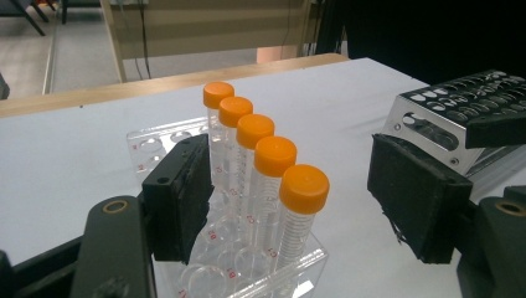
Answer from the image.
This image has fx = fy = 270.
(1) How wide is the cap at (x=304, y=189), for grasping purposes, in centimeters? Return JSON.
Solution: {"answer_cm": 2.0}
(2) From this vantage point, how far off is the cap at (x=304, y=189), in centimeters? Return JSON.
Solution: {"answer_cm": 11.3}
